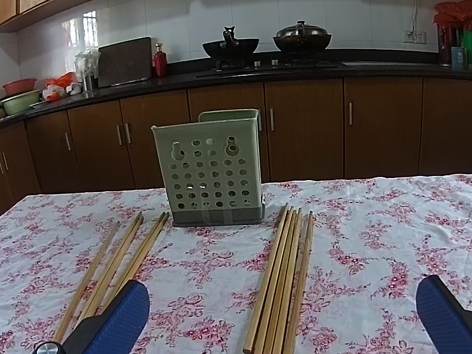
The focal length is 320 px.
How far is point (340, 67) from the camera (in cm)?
150.9
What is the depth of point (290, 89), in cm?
148.4
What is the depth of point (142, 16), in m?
1.822
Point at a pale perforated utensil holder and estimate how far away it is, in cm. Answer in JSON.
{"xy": [210, 161], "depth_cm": 39.7}
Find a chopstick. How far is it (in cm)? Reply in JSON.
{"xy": [102, 248], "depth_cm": 38.1}
